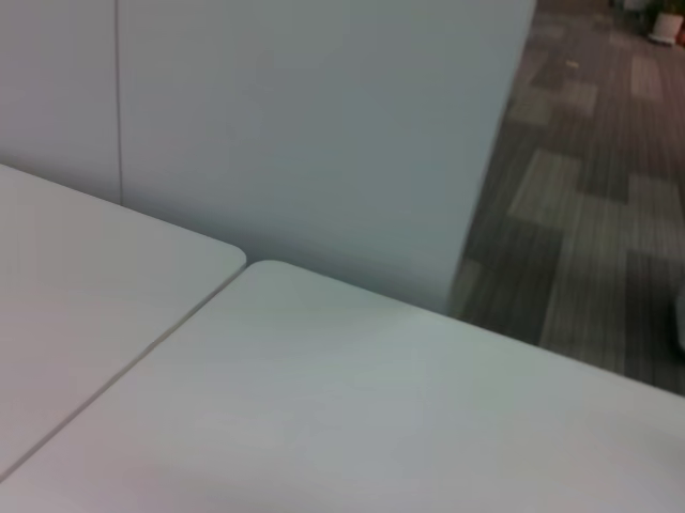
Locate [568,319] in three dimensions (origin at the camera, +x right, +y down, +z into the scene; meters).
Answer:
(0.719, 0.183, 2.020)

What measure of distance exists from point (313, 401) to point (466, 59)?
1.018 feet

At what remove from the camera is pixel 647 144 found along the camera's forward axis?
356.1 centimetres

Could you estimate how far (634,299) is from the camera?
216.2 centimetres

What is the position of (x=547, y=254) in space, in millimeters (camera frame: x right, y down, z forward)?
(762, -18, 2355)

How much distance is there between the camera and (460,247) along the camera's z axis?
636 mm

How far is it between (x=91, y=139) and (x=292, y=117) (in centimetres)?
25.8

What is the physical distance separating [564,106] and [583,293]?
7.181ft

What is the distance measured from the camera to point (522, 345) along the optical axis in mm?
610

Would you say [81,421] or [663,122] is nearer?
[81,421]

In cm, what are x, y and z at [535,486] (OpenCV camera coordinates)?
(14.2, 16.2, 46.7)

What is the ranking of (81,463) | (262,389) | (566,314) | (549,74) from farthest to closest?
1. (549,74)
2. (566,314)
3. (262,389)
4. (81,463)

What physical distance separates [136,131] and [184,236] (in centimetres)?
12.9

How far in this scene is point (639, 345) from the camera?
194.1cm

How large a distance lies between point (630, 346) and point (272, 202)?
5.190 feet

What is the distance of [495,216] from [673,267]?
658mm

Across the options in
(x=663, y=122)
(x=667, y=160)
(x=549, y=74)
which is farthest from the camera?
(x=549, y=74)

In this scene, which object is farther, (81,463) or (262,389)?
(262,389)

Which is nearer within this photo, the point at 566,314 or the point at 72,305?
the point at 72,305

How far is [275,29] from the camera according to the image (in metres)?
0.604

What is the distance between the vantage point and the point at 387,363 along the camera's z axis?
22.14 inches

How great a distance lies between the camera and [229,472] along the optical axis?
44.4 cm

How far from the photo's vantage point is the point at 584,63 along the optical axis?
16.283 feet
